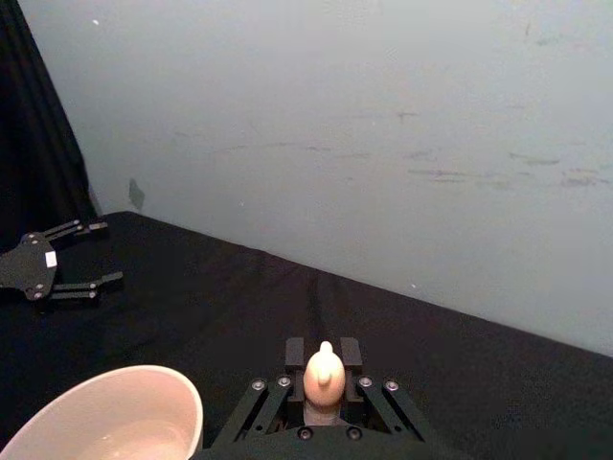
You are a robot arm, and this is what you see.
the point at (503, 348) z-depth	36.8 cm
3D distance between the point at (370, 272) and the point at (503, 348)	17.9 cm
range the point at (119, 137) to the point at (537, 352)	76.8 cm
lens-to-point at (370, 272) distance	49.7 cm
